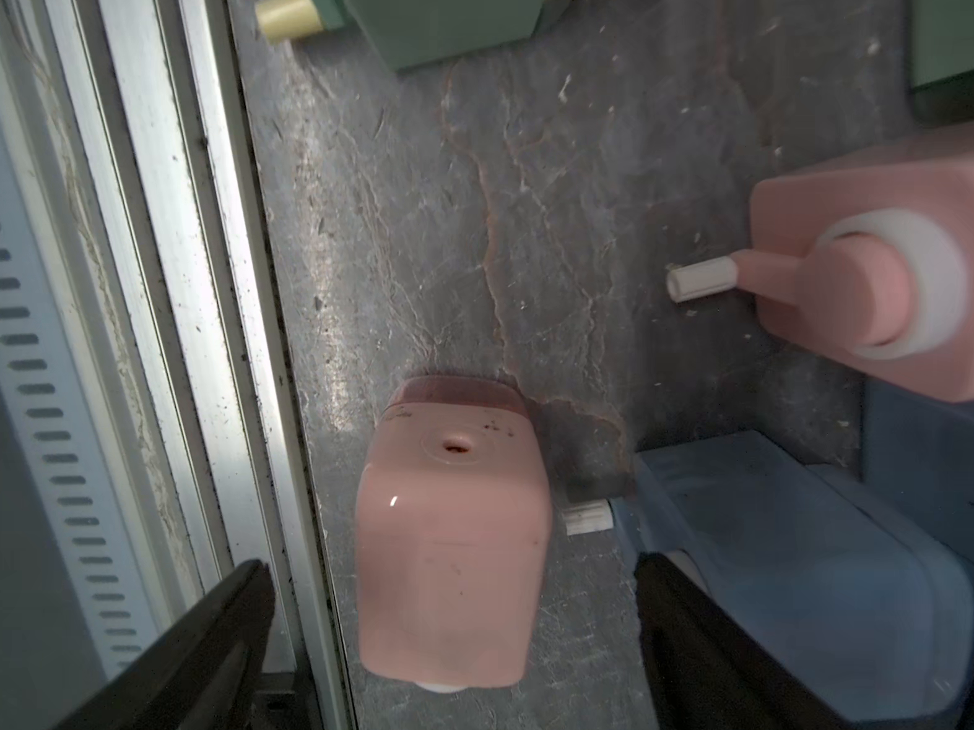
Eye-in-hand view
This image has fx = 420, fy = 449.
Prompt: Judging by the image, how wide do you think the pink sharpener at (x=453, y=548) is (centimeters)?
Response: 5.1 cm.

